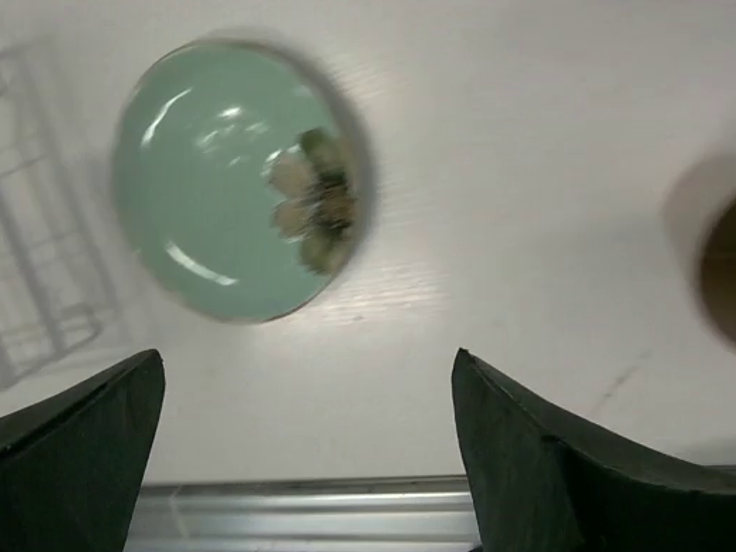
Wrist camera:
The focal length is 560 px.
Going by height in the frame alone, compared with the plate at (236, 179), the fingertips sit lower.
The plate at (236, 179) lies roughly 0.288 meters from the fingertips.
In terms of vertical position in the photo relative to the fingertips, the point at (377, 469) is further down.
